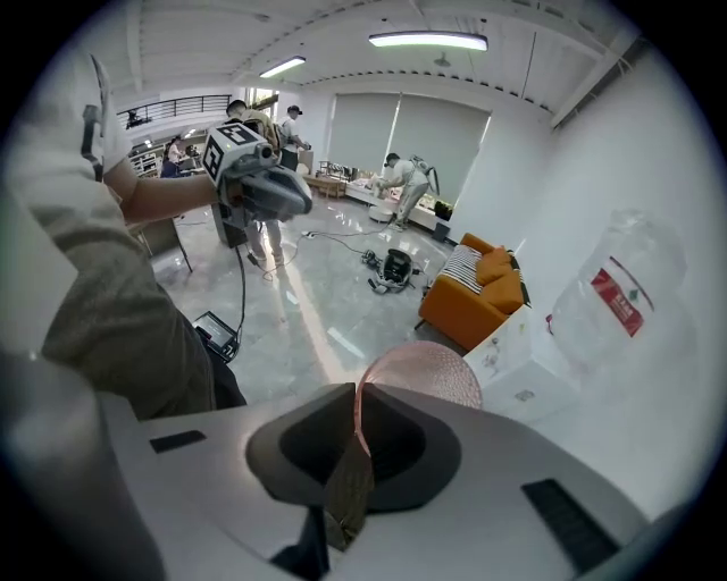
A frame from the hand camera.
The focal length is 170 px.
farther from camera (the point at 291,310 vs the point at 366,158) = The point at 366,158
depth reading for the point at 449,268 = 1.58 metres
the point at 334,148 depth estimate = 3.34 metres
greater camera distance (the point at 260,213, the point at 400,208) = The point at 400,208
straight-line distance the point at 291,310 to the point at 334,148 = 4.21 metres
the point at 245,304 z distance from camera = 1.29 metres
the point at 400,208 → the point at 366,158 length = 1.61 metres
